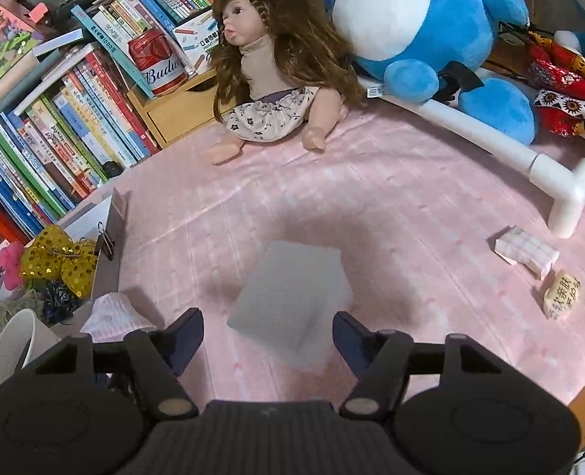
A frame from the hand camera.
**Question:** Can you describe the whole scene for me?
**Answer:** A black gripper reaches over a pink surface toward a pale, angular object in the middle. Behind it are a long-haired doll, a blue and white plush toy and a white pipe-like frame, with rows of colorful books and a red can at the upper left. A few small items lie on the right, and more clutter sits along the left edge.

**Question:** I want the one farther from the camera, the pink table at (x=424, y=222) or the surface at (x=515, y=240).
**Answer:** the pink table at (x=424, y=222)

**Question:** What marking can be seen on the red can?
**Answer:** The red can has the word "Bulls" written on it in white script.

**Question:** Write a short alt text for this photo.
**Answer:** Robot gripper over a cluttered pink tabletop

